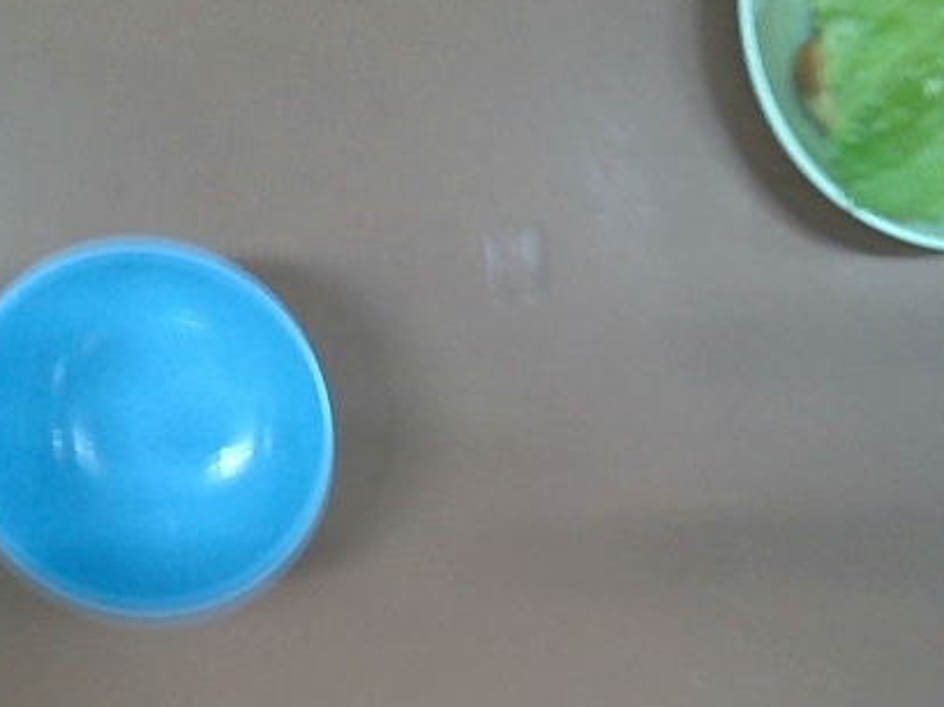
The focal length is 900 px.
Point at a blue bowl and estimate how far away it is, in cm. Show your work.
Position in the image: (144, 433)
Edges: (144, 239), (144, 618)
Apparent span = 618 - 239 = 379 px
Real span ≈ 14.1 cm
Depth = focal length × real span / apparent span = 900 × 14.1 / 379 = 33.5 cm
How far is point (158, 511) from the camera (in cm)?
37.0
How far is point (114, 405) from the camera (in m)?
0.363
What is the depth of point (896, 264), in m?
0.354
